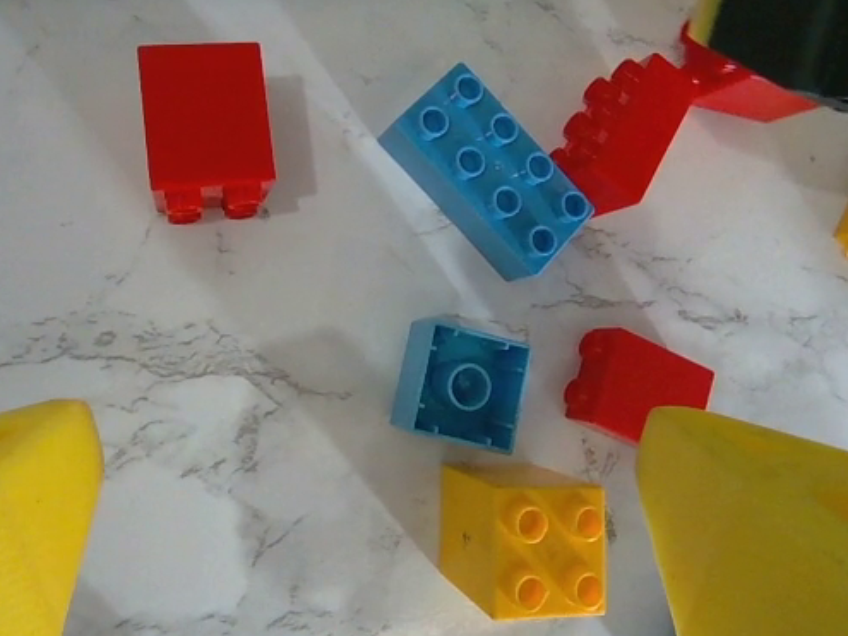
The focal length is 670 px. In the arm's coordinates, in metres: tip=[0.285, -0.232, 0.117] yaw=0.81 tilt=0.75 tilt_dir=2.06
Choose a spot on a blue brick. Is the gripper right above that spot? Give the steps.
Blue brick: at (492, 180)
Where the gripper would land: (267, 395)
Error right in the picture ≈ 0.064 m
Error up in the picture ≈ 0.065 m
Picture right, in the arm's axes = (cos(yaw), sin(yaw)) = (cos(0.81), sin(0.81)) = (0.689, 0.724)
Picture up, in the arm's axes = (-sin(yaw), cos(yaw)) = (-0.724, 0.689)
Move = error right × picture right + error up × picture up = 0.064 × (0.689, 0.724) + 0.065 × (-0.724, 0.689) = (-0.003, 0.091) m
Goal = tip + move = (0.285, -0.232) + (-0.003, 0.091) = (0.282, -0.141) m
Length of the move = √((-0.003)² + 0.091²) = 0.091 m
Lined up (within 0.02 m)? 0.091 ≥ 0.02, so no
